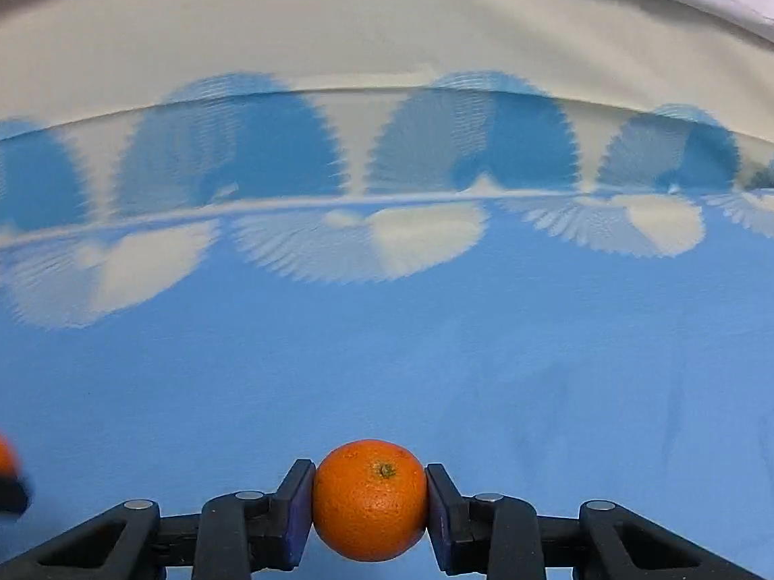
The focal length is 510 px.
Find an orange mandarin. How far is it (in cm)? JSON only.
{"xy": [372, 501], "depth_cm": 12.2}
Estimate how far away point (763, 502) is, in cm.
23.7
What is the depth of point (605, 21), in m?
0.480
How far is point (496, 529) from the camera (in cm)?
8.6
